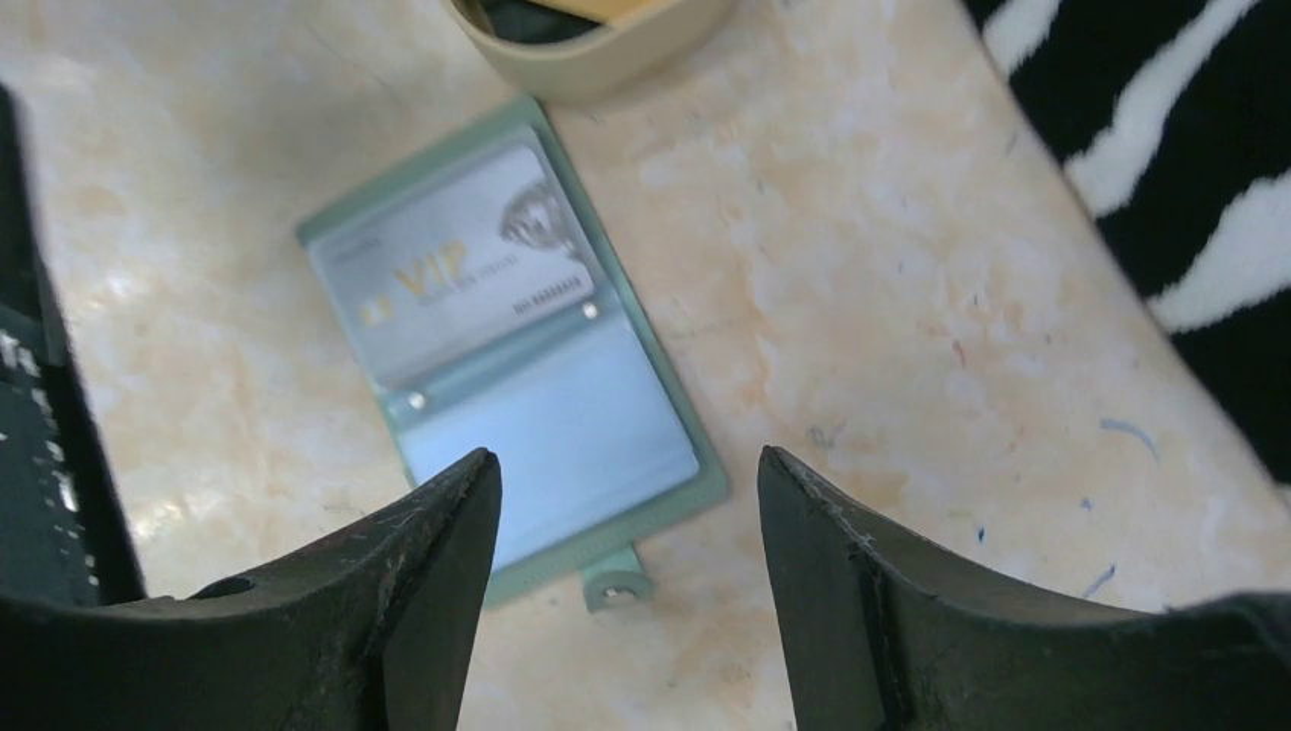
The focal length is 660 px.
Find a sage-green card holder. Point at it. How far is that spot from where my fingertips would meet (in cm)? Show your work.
Where the fingertips would meet: at (628, 461), depth ≈ 14.9 cm
Sage-green card holder: at (504, 341), depth ≈ 22.7 cm
Forward = object depth − fingertip depth = 22.7 − 14.9 = 7.8 cm
Right of the fingertips ≈ -4.5 cm
Down from the fingertips ≈ -3.0 cm
Straight-line distance = √(forward² + right² + down²) = √(7.8² + (-4.5)² + (-3.0)²) = 9.5 cm
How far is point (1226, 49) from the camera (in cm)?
18.4
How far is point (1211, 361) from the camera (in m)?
0.202
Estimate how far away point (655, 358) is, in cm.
22.7
